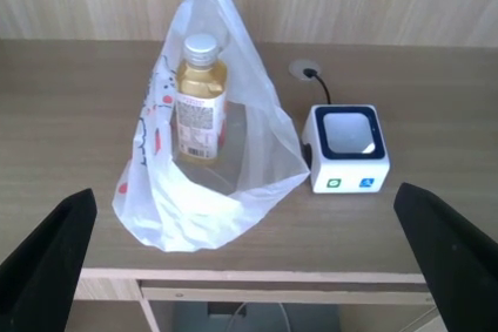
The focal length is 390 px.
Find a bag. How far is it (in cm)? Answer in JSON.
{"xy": [182, 216], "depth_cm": 42.9}
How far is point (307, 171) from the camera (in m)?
0.476
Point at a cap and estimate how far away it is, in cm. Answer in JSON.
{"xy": [201, 43], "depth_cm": 43.5}
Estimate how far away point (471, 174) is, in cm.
57.0
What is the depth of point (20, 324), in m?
0.081
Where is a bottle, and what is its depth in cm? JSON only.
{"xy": [201, 73], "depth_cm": 45.3}
